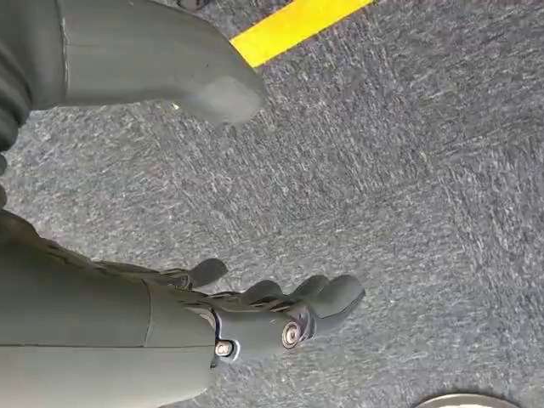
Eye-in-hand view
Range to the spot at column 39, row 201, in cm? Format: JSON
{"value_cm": 88.7}

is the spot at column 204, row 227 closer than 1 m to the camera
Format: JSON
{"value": true}

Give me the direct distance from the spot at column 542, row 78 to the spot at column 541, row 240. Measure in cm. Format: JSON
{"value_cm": 27.5}

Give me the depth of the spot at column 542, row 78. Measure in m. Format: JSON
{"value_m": 0.546}

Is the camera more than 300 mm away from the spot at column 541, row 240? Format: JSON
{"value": true}

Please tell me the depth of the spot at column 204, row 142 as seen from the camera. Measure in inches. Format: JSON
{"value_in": 28.2}

